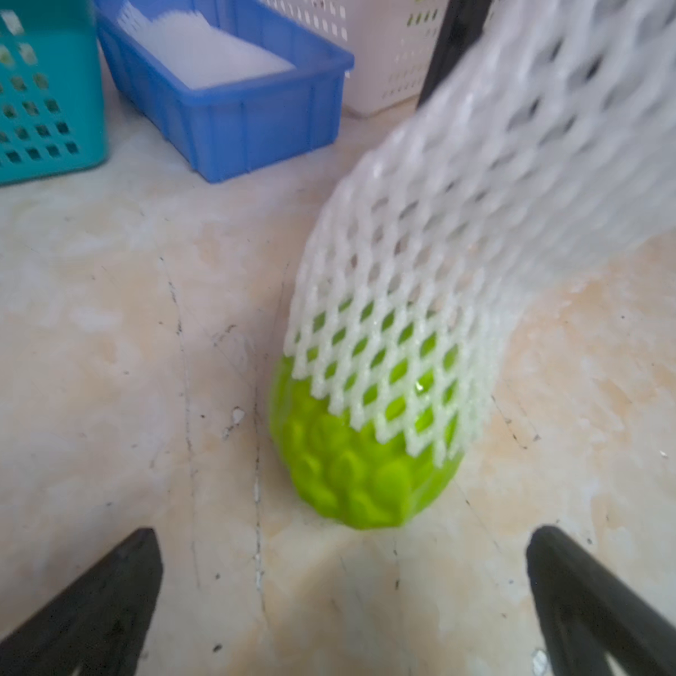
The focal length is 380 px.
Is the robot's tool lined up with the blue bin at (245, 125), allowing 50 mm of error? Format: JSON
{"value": false}
